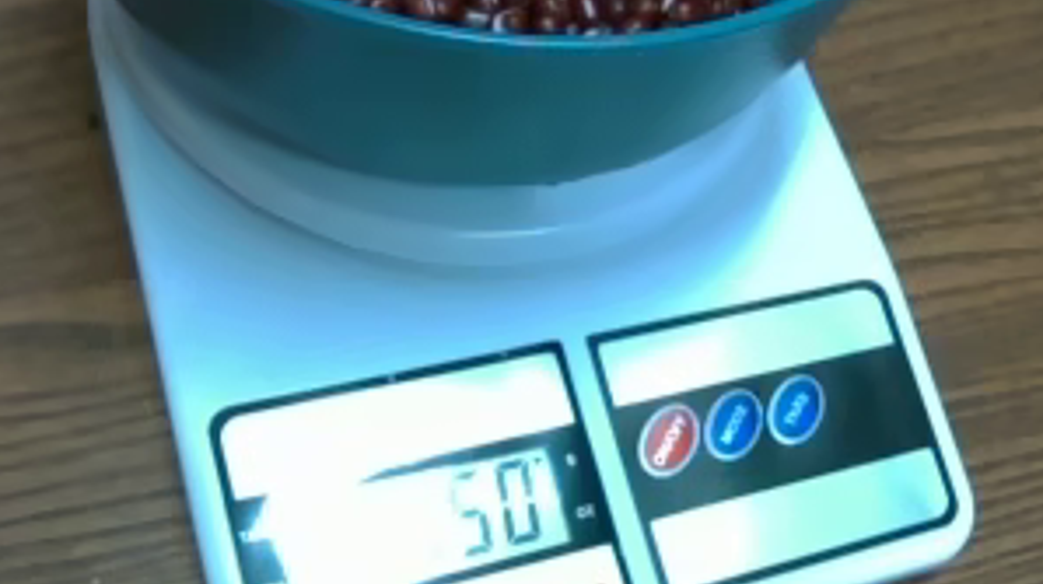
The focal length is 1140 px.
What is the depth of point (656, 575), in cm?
22.0
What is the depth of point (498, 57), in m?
0.152
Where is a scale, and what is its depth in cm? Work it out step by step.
Location: (565, 445)
Edges: (161, 378), (866, 211)
Span in pixels = sqrt((866 - 161)^2 + (378 - 211)^2) = 725 px
True span ≈ 15.1 cm
Depth = focal length * true span / span in pixels = 1140 * 15.1 / 725 = 23.7 cm
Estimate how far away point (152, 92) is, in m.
0.214
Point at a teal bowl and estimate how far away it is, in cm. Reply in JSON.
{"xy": [418, 99], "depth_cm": 16.4}
